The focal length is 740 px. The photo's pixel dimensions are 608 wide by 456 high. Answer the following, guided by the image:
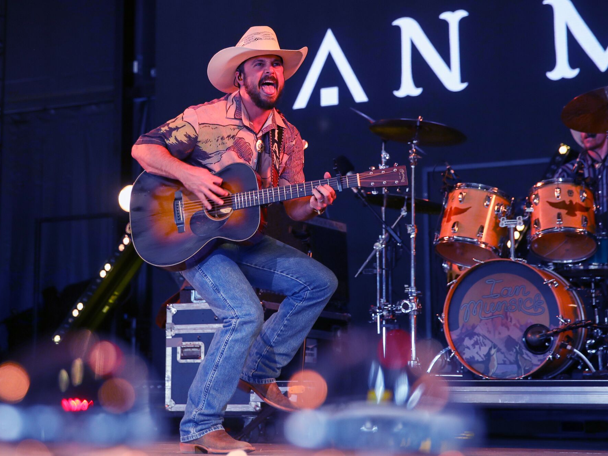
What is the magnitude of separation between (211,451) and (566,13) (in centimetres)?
506

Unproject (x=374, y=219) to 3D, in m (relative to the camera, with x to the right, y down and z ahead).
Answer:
(0.67, -0.08, 7.03)

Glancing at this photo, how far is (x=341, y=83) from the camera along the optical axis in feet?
23.8

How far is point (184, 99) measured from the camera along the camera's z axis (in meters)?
8.03

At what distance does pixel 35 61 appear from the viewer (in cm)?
913

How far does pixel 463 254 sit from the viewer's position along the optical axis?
5.47 m

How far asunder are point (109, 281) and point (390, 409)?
3.79 meters

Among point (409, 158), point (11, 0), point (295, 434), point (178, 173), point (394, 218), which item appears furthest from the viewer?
point (11, 0)

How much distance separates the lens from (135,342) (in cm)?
816

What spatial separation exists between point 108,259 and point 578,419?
4.64 metres

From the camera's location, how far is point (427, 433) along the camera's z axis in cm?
379

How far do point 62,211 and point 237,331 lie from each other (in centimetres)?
610

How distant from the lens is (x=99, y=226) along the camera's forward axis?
855 cm

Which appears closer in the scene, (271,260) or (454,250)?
(271,260)

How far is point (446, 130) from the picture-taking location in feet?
17.3

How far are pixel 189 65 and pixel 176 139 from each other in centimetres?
478

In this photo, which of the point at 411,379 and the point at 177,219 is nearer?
the point at 177,219

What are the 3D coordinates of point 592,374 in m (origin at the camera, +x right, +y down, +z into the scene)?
(1.66, 0.84, 4.24)

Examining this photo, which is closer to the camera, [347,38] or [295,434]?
[295,434]

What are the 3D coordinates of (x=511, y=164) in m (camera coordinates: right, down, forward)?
(1.85, -0.57, 6.59)

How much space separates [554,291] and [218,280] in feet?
7.48

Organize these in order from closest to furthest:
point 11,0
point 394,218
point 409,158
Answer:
point 409,158 → point 394,218 → point 11,0

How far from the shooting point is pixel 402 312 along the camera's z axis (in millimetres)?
5209
